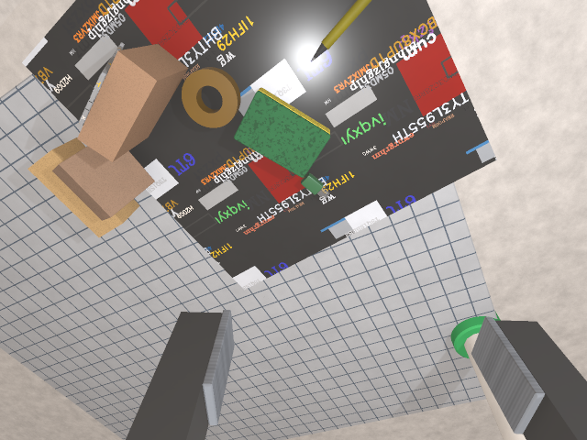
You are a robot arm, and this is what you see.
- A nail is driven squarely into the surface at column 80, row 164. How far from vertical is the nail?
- 60°
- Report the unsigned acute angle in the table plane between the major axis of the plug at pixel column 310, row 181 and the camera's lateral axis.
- 40°
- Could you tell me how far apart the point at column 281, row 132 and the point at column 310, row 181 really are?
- 8 cm
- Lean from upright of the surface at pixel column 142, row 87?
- 90°
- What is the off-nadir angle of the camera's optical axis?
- 31°
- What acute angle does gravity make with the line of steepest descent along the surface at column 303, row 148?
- 90°
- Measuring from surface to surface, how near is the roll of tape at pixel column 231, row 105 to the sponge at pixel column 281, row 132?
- 1 cm
